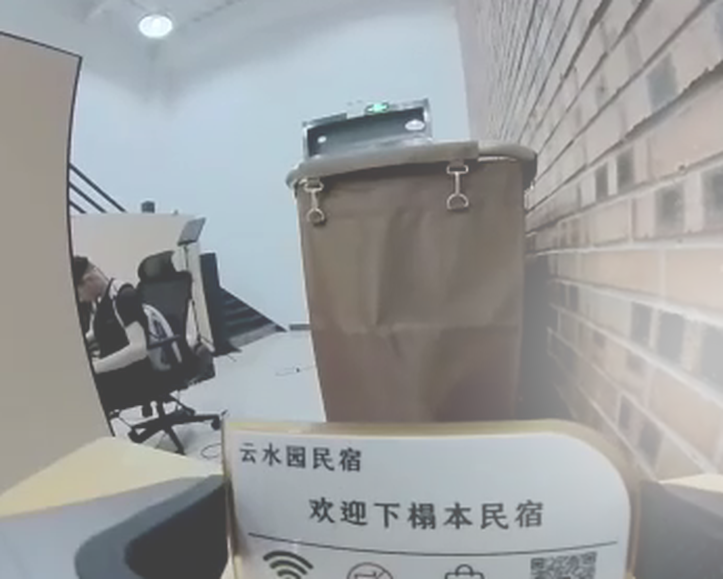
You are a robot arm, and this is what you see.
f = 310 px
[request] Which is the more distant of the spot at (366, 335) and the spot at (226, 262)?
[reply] The spot at (226, 262).
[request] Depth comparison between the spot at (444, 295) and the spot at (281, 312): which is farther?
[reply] The spot at (281, 312).
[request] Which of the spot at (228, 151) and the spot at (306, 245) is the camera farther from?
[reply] The spot at (228, 151).
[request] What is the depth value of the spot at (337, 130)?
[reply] Approx. 4.61 m.
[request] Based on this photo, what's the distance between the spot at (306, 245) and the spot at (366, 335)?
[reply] Approx. 0.20 m.
